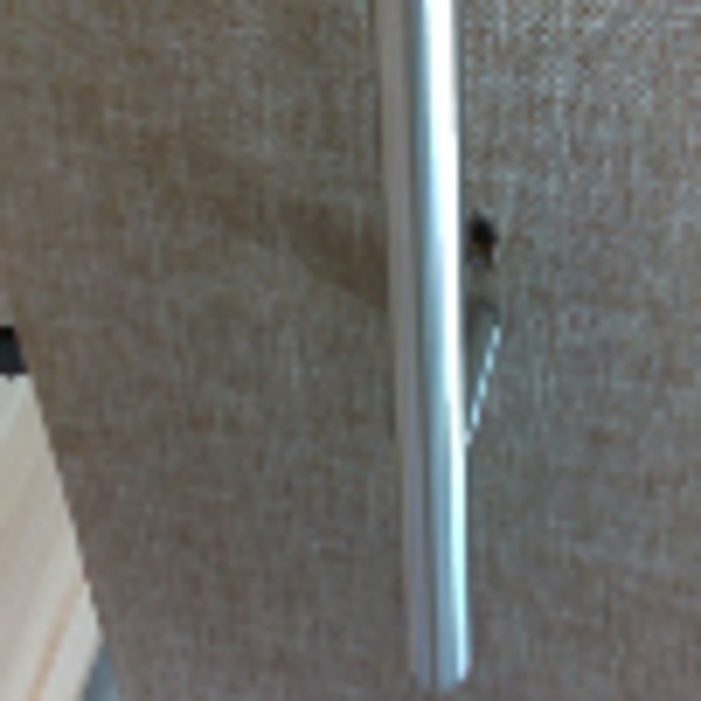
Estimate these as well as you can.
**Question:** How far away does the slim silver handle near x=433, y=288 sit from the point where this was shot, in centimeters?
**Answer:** I'd estimate 12.3cm.

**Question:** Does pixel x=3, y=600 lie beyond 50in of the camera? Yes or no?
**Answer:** No

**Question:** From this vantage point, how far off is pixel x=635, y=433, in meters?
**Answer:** It's 0.163m away.

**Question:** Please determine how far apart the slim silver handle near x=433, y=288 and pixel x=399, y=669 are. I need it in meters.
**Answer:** approx 0.108m

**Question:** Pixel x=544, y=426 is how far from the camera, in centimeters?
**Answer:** 16.8cm or so.

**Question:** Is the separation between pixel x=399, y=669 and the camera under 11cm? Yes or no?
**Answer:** No

